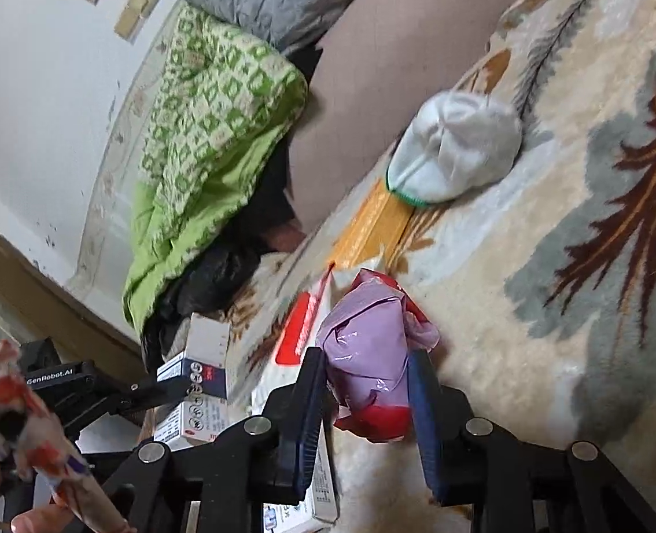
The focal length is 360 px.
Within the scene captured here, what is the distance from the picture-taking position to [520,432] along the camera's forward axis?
0.313ft

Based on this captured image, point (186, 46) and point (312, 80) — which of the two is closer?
point (312, 80)

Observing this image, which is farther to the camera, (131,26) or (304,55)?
(131,26)

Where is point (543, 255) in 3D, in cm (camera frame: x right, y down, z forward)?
(9.1, -0.5, 13.1)

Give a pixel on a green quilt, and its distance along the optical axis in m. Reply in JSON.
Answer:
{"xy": [208, 144], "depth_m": 0.549}

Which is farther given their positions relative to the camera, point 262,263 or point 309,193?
point 262,263

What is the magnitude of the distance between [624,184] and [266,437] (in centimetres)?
15.5

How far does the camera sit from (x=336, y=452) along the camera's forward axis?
175mm

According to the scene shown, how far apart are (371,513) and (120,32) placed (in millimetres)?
1114

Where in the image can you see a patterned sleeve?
(40, 433)

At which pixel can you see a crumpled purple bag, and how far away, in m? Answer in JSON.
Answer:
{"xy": [364, 346], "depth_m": 0.129}

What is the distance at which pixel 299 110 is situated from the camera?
0.519 meters

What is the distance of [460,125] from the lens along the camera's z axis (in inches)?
6.58

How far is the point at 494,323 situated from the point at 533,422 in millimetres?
52

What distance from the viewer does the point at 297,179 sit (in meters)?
0.567

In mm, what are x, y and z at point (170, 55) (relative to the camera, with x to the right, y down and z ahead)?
(-383, -491, 671)

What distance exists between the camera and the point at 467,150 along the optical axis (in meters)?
0.175

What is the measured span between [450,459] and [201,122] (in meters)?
0.628

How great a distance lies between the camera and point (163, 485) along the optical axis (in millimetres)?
60

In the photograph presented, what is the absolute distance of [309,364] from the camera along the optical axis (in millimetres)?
110
